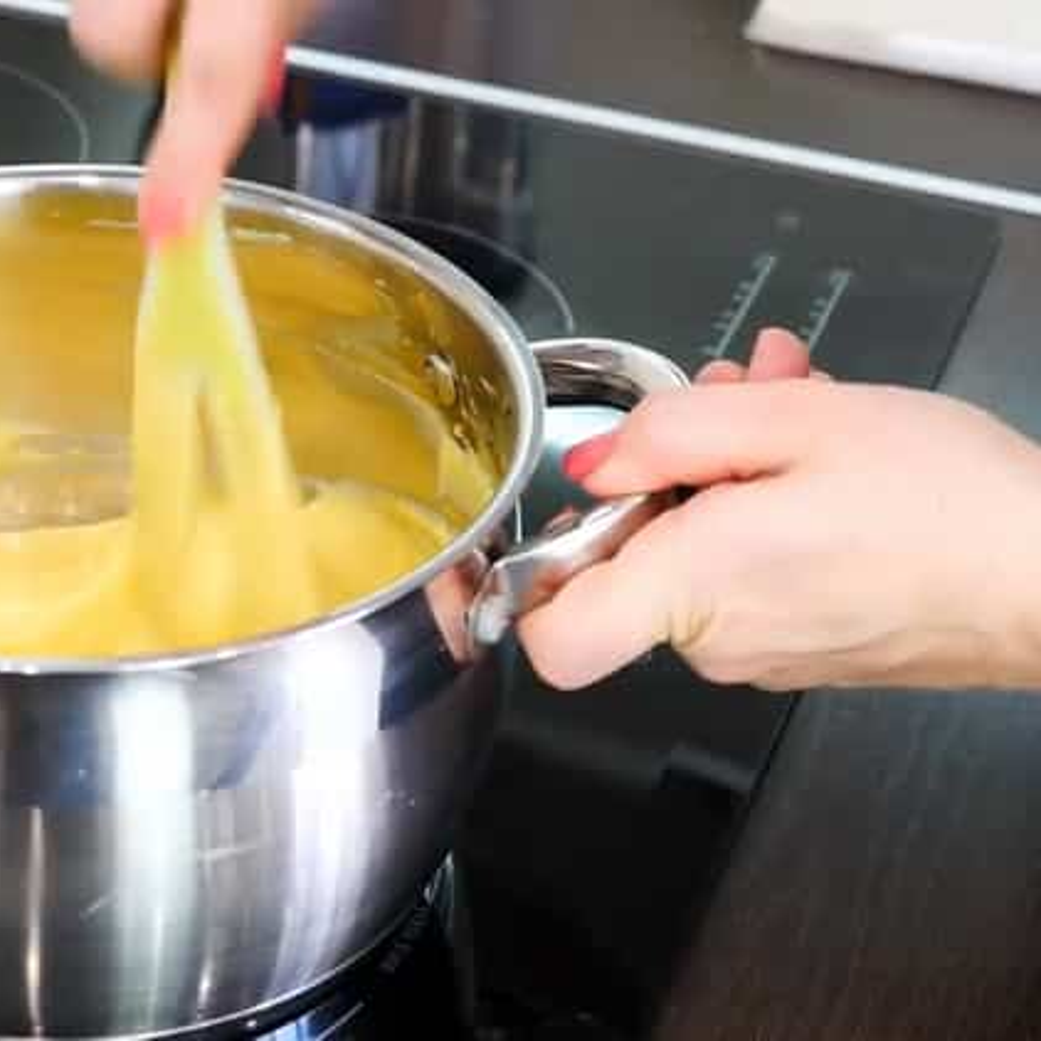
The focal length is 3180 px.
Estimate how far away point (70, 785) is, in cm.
60.8
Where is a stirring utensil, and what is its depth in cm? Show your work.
Pixel: (213, 442)
Edges: (168, 43), (233, 615)
Size in pixels = sqrt((233 - 168)**2 + (615 - 43)**2) = 576 px
Physical size ~ 13.1 cm
Depth = focal length * physical size / size in pixels = 3180 * 13.1 / 576 = 72.3 cm
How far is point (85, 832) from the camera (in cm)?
61.3
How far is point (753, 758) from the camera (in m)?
0.751
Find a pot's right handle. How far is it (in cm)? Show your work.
Pixel: (603, 519)
Edges: (492, 645), (630, 344)
Size in pixels = sqrt((630 - 492)**2 + (645 - 344)**2) = 331 px
Physical size ~ 6.8 cm
Depth = focal length * physical size / size in pixels = 3180 * 6.8 / 331 = 65.3 cm
